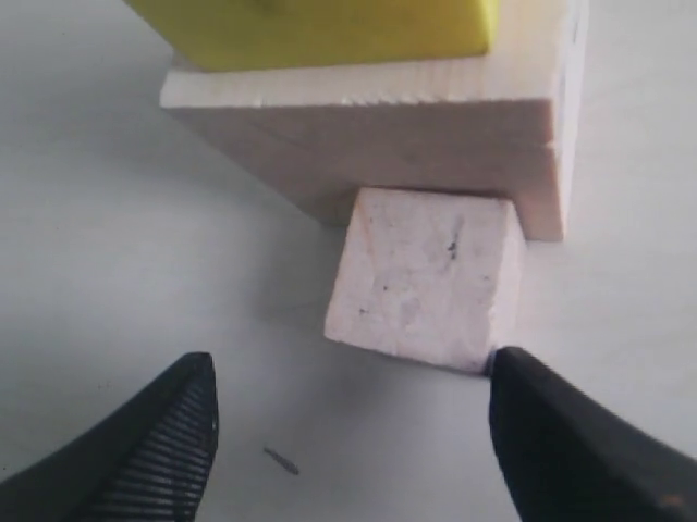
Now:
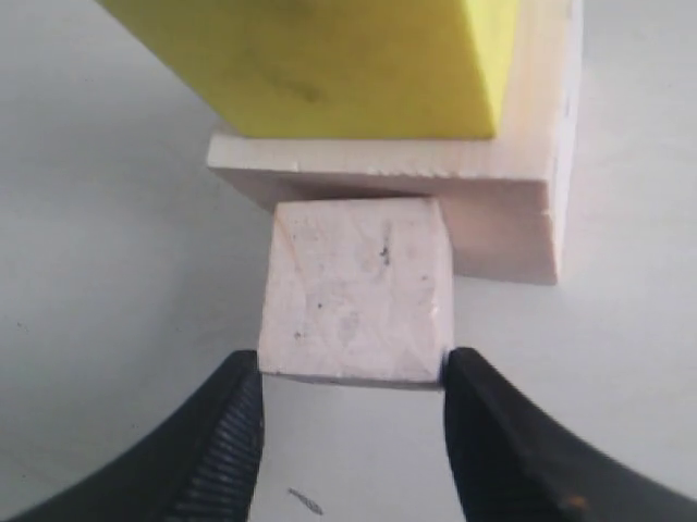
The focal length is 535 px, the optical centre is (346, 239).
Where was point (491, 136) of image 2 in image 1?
[485, 50]
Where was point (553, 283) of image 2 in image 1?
[560, 238]
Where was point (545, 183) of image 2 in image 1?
[548, 102]
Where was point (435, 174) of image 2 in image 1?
[419, 100]
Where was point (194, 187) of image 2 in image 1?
[171, 150]
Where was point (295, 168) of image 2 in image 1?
[258, 102]
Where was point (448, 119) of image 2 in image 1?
[432, 28]
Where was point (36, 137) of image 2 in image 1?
[8, 104]
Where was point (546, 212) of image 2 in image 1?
[550, 144]
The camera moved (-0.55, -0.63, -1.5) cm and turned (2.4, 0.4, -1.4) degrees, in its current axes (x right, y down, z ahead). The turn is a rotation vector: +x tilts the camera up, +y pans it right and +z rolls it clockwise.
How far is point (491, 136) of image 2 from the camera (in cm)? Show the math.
In image 1: (485, 50)
Lens distortion: small
With the camera's turn undone = (485, 50) rotated by (-2.4, -0.4, 1.4) degrees = (483, 78)
Disparity in y = 78 - 136 = -58 px
Pixels from centre = 78 - 239 = -161 px
Depth = (focal length * move down - pixels from centre * move ahead) / disparity = (535 * (-0.63) - (-161) * (-1.5)) / (-58) = (-337.05 - 241.5) / (-58) = -578.55 / (-58) = 10.0 cm
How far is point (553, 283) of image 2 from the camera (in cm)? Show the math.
In image 1: (560, 238)
Lens distortion: small
With the camera's turn undone = (560, 238) rotated by (-2.4, -0.4, 1.4) degrees = (556, 266)
Disparity in y = 266 - 283 = -17 px
Pixels from centre = 266 - 239 = 27 px
Depth = (focal length * move down - pixels from centre * move ahead) / disparity = (535 * (-0.63) - 27 * (-1.5)) / (-17) = (-337.05 - (-40.5)) / (-17) = -296.55 / (-17) = 17.4 cm
